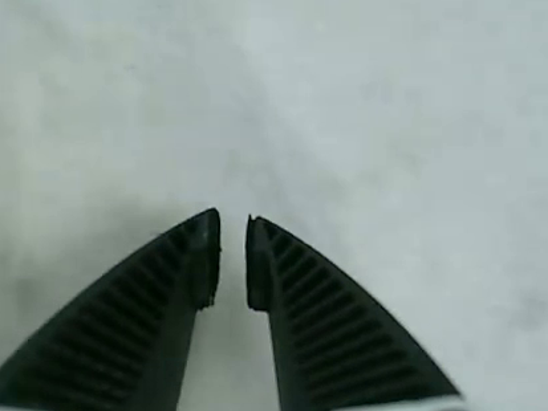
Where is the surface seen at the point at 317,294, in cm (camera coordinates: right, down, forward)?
(0.8, 1.6, 10.8)

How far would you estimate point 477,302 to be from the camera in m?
0.143

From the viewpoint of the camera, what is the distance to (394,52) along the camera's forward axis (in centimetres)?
14.5

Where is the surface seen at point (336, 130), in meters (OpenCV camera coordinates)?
(0.015, -0.018, 0.144)

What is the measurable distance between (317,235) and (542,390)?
6.3 cm

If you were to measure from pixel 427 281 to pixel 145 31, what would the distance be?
90mm

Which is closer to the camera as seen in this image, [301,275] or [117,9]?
[301,275]

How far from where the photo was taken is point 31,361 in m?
0.091

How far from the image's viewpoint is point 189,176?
0.142 m

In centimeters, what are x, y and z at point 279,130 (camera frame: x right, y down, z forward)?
(0.1, -1.8, 14.3)

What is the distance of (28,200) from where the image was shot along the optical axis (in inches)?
5.55

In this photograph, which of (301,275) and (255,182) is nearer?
(301,275)

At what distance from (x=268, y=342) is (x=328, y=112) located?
5.6 centimetres

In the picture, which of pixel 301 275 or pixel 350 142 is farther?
pixel 350 142

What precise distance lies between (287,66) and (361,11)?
23mm

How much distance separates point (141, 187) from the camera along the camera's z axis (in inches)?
5.59

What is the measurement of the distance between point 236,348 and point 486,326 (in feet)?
0.192

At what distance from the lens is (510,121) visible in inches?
5.68

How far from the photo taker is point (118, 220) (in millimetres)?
142

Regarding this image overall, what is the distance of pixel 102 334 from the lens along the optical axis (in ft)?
0.322

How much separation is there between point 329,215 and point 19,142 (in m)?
0.076
